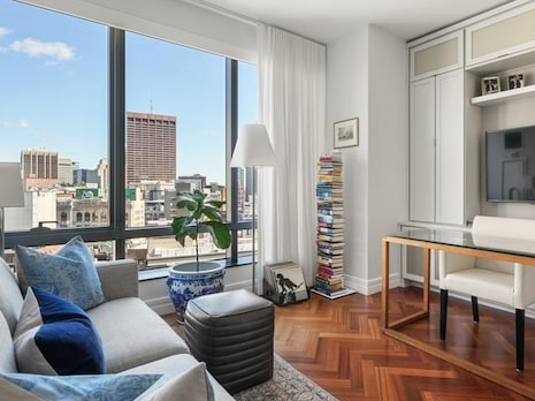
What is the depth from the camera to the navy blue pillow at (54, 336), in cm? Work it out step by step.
Edges: (13, 340), (101, 340)
Physical size across the view ≈ 25.7 cm
Size in pixels = 101 - 13 = 88 px
Focal length ≈ 340 px
Depth = focal length · physical size / size in pixels = 340 · 25.7 / 88 = 99.3 cm
